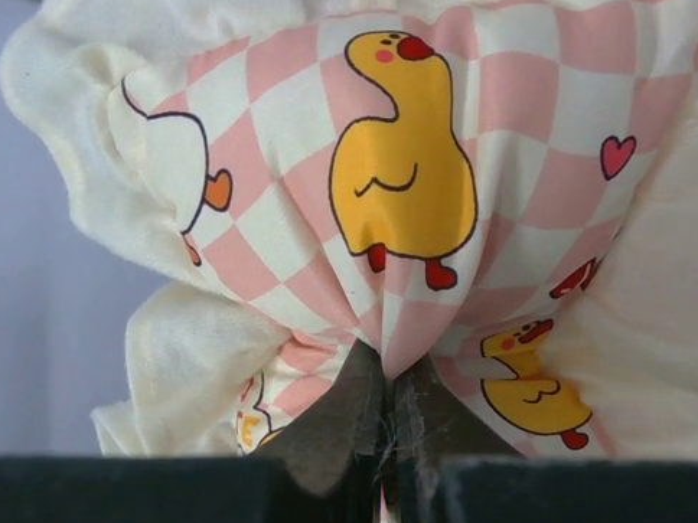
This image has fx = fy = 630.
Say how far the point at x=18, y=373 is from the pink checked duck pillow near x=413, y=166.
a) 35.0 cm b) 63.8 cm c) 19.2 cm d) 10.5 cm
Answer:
b)
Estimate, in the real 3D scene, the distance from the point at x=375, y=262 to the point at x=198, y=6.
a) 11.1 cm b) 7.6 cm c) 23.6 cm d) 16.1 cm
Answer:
b)
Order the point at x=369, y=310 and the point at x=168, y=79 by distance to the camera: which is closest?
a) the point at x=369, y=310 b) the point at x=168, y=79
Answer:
a)
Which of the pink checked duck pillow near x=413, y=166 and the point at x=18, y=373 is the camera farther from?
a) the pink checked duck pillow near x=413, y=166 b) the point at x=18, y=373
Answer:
b)
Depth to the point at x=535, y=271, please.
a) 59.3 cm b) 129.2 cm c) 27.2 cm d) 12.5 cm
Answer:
d)
